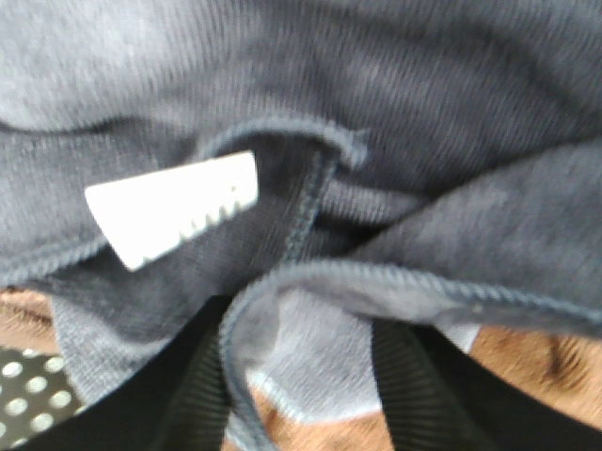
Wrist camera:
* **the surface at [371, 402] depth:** 13 cm
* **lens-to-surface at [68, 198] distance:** 9 cm
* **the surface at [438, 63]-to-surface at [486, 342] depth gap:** 4 cm
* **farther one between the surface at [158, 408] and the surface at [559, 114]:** the surface at [559, 114]
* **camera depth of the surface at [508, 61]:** 10 cm
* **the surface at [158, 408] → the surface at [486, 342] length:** 10 cm
